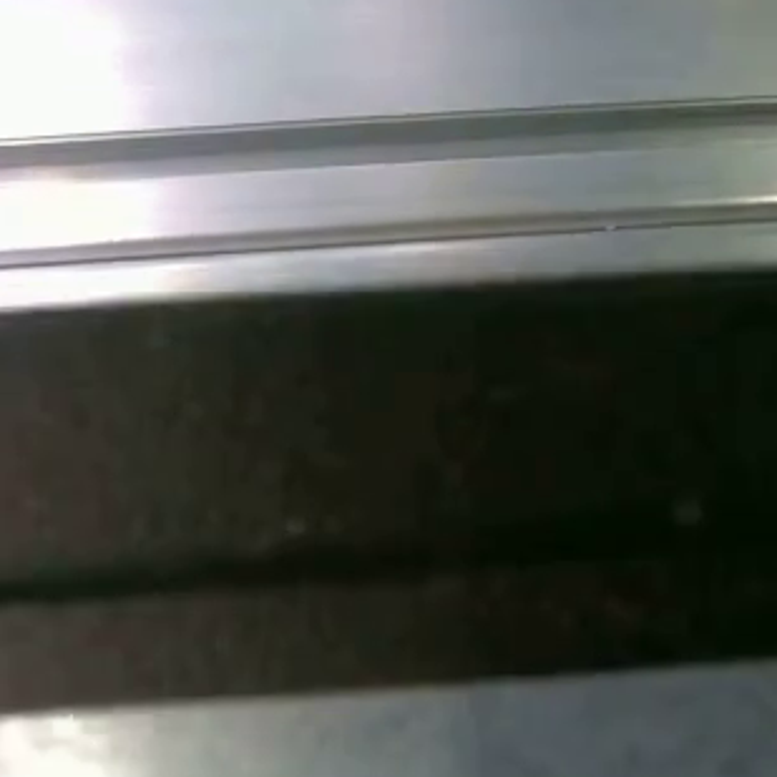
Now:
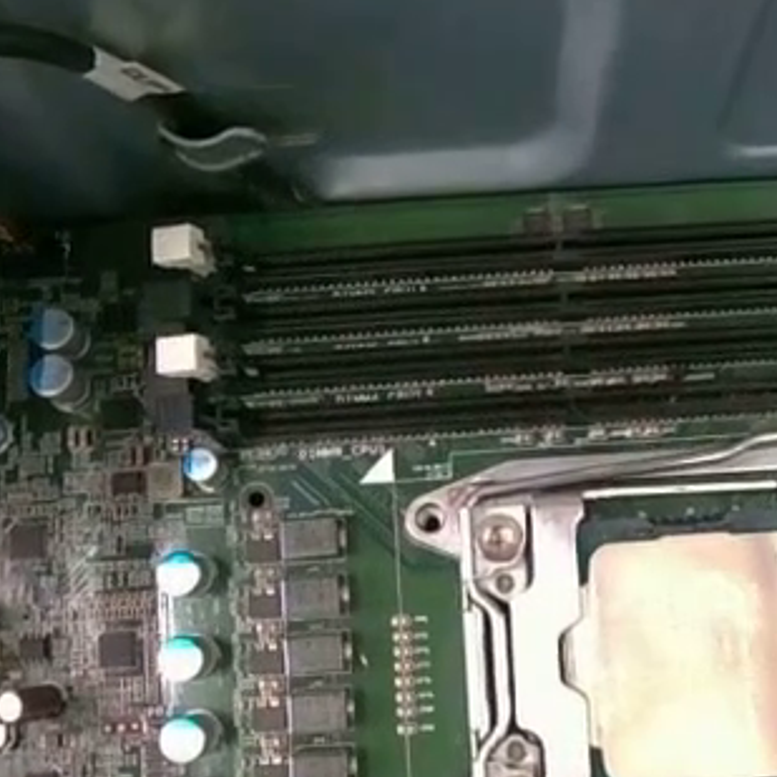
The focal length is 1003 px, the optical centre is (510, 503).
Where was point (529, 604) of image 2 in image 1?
out of view
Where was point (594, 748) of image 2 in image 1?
out of view
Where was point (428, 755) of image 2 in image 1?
out of view
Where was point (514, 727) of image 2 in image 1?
out of view
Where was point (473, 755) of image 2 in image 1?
out of view
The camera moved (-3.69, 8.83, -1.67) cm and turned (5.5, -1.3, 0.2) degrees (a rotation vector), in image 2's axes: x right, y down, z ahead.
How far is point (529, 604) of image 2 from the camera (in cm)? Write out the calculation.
Same point in image 1: out of view, so can't triangulate
Depth ≈ 17.7 cm
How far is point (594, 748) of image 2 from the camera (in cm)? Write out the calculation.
Same point in image 1: out of view, so can't triangulate
Depth ≈ 17.4 cm
